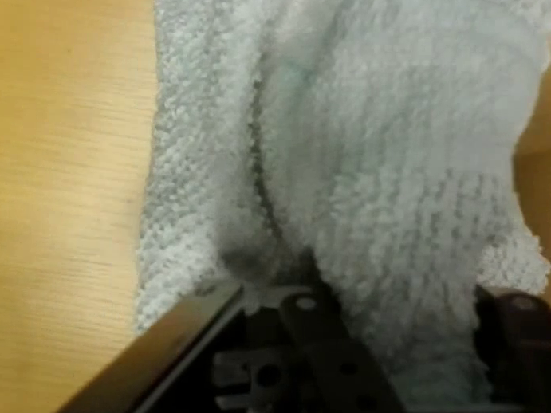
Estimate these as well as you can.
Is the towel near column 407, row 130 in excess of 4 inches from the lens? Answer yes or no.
Yes.
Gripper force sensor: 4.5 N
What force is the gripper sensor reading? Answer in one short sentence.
The gripper force sensor reads 4.5 N.
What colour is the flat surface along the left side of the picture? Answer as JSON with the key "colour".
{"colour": "light brown"}
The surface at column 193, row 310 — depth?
4.7 inches.
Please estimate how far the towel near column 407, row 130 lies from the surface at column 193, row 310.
2.5 inches.
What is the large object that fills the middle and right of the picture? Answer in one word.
Towel
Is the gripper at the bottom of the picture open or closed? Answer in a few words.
Partly open, around some cloth
